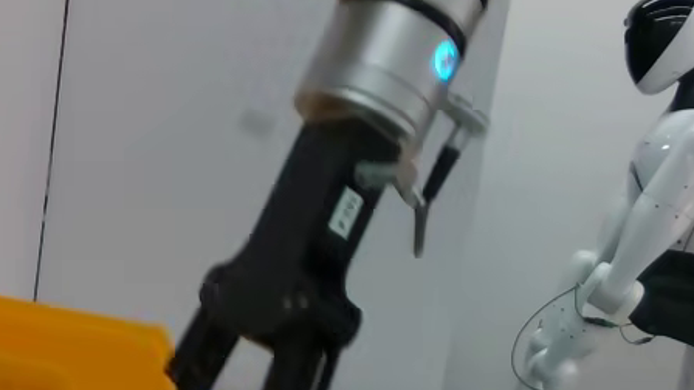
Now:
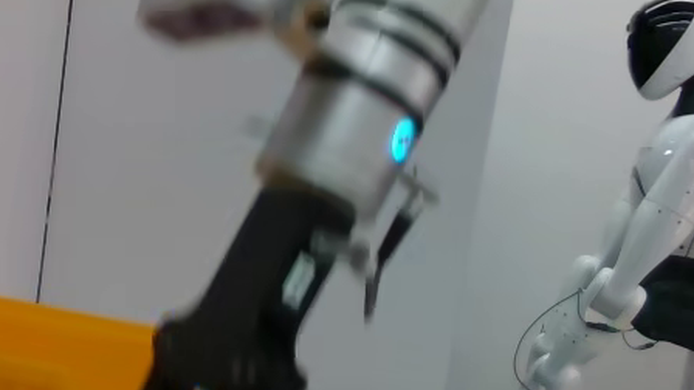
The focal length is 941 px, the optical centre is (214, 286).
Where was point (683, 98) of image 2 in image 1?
[681, 92]
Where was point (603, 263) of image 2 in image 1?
[600, 259]
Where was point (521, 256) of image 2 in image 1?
[518, 251]
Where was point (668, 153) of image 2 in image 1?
[665, 148]
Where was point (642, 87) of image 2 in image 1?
[639, 81]
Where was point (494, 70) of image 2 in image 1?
[492, 66]
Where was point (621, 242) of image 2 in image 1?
[619, 237]
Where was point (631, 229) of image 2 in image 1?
[628, 224]
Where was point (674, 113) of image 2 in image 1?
[672, 108]
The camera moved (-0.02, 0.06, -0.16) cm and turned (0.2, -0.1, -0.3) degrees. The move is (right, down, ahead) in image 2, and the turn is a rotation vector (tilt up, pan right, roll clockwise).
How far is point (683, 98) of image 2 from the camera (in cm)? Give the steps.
Same point in image 1: (681, 92)
Lens distortion: small
With the camera's turn undone = (681, 92) rotated by (-0.2, 0.1, 0.3) degrees = (684, 98)
Shift in x = 684 - 683 = 1 px, too small to triangulate
Depth by eye ≈ 196.3 cm
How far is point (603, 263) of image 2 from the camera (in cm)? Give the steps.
Same point in image 1: (600, 259)
Lens distortion: small
With the camera's turn undone = (600, 259) rotated by (-0.2, 0.1, 0.3) degrees = (602, 264)
Shift in x = 602 - 603 = -1 px, too small to triangulate
Depth by eye ≈ 194.0 cm
